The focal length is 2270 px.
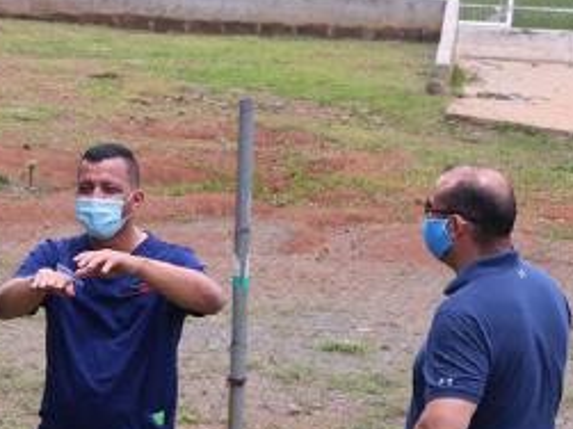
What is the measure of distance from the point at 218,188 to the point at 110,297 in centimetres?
1026

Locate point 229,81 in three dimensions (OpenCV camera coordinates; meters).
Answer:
(-0.52, -1.21, 20.66)

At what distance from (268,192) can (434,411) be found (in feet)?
35.9

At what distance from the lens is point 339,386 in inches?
487

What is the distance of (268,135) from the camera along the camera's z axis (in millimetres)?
18550

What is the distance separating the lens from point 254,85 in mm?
20522

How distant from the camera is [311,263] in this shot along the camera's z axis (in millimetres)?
15007

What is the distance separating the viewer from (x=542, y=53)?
23252mm

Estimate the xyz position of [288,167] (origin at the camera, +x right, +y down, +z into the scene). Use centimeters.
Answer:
(2, -36, 1755)

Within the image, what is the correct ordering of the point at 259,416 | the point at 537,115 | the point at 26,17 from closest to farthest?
the point at 259,416 → the point at 537,115 → the point at 26,17

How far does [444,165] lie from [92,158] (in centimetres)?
1151

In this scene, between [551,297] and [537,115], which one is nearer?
[551,297]

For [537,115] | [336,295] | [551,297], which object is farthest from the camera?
[537,115]

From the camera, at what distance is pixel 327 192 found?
1688 centimetres

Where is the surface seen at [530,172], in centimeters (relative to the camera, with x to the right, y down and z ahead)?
(190, -33, 1803)

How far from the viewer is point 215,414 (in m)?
11.8

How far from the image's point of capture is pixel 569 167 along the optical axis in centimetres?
1836

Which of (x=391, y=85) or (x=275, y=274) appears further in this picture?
(x=391, y=85)

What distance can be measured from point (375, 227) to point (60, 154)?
295 centimetres

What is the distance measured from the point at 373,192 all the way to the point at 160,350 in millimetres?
10370

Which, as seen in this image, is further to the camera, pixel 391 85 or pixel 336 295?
pixel 391 85

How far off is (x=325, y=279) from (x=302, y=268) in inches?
12.9

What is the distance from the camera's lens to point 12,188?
1658cm
